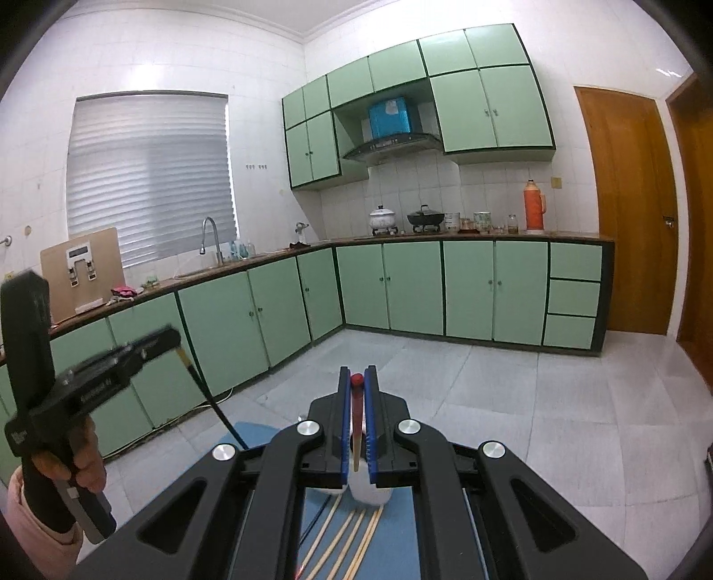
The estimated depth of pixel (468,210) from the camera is 2.07 meters.
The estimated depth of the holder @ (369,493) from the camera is 0.34 meters.
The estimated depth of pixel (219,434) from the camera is 1.20 meters.
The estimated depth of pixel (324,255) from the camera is 2.23 meters.
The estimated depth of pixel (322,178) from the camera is 2.27 meters.
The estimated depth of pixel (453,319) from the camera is 1.88 meters.
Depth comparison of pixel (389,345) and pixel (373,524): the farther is pixel (389,345).
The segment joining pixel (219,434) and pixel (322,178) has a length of 2.15 meters.
